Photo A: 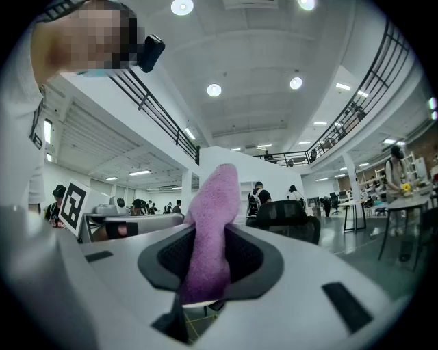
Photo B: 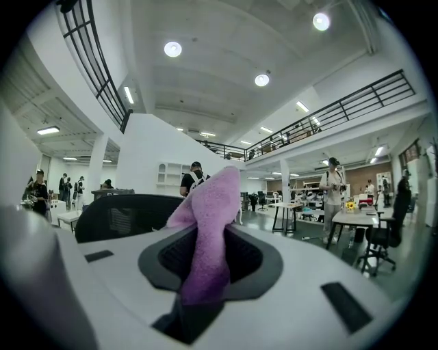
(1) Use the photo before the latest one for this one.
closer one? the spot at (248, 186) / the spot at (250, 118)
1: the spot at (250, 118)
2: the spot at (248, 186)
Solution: 2: the spot at (248, 186)
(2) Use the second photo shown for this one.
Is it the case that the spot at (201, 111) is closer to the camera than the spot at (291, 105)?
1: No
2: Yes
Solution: 1: No
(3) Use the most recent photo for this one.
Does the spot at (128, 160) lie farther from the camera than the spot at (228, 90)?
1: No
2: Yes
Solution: 1: No
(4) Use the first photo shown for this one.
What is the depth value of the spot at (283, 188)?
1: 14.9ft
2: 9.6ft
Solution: 2: 9.6ft
